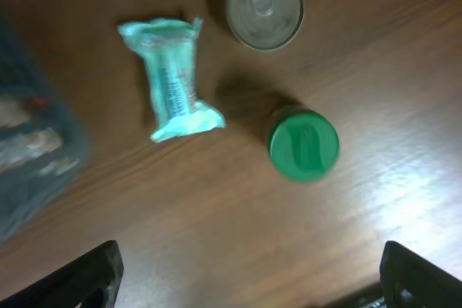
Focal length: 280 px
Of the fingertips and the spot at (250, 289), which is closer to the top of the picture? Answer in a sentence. The fingertips are nearer the top of the picture than the spot at (250, 289).
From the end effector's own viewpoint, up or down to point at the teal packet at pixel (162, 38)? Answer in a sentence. Going by the hand-eye camera, the hand must shift toward the teal packet up.
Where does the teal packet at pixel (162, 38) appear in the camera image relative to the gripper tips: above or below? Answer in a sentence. In the camera image, the teal packet at pixel (162, 38) is above the gripper tips.
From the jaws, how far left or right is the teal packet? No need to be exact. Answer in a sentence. With respect to the gripper tips, the lateral displacement of the teal packet is 0.09 m to the left.
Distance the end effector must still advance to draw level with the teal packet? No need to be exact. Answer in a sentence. The gripper's remaining advance to be level with the teal packet is 0.22 m.
